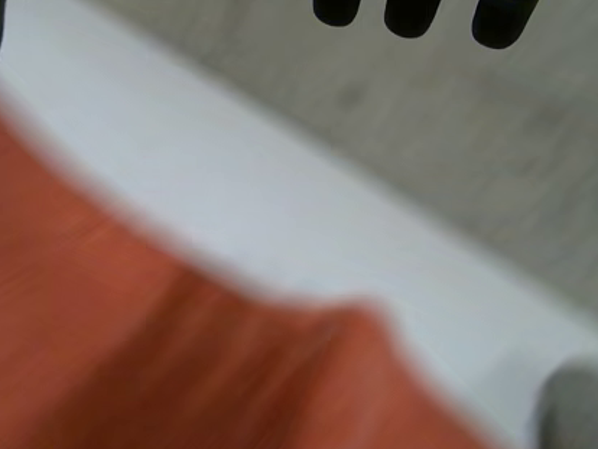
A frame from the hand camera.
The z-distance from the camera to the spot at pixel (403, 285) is 49.9 centimetres.
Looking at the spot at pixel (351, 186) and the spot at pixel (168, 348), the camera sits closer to the spot at pixel (168, 348).
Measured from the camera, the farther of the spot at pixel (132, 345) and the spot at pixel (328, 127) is the spot at pixel (328, 127).
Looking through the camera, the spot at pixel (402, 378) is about 37.8 centimetres away.
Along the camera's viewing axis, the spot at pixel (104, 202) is 36.6 centimetres out.
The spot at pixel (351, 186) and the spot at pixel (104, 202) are 33.2 centimetres apart.
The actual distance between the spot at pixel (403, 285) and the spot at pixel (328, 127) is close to 25.5 centimetres.
